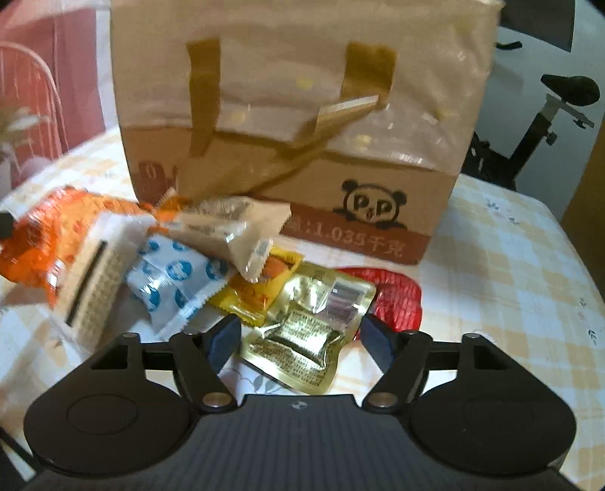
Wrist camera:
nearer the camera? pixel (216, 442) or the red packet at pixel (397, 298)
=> Pixel (216, 442) is nearer the lens.
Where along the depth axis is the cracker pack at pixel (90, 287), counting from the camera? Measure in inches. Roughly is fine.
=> 5 inches or so.
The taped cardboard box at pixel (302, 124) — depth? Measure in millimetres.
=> Estimated at 164 millimetres.
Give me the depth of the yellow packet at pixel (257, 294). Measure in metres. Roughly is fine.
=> 0.18 metres or so.
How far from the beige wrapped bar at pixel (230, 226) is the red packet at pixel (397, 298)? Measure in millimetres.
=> ~115 millimetres
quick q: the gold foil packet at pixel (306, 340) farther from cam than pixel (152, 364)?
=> Yes
